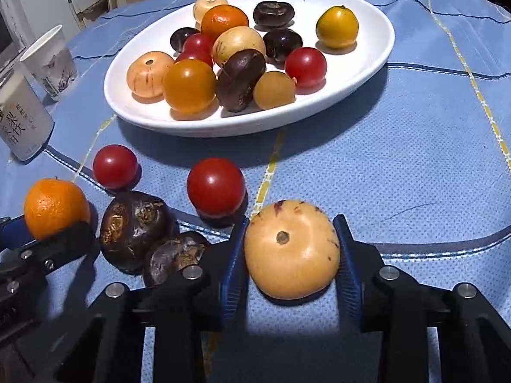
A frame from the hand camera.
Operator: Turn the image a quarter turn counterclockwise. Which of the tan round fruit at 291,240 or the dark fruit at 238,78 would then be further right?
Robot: The tan round fruit
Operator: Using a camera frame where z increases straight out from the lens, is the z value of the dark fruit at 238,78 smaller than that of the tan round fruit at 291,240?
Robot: No
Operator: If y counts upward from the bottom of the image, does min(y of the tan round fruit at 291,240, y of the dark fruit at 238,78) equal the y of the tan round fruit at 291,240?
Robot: Yes
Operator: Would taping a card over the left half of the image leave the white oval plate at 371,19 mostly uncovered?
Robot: Yes
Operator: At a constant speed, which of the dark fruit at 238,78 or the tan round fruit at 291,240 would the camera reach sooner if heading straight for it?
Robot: The tan round fruit
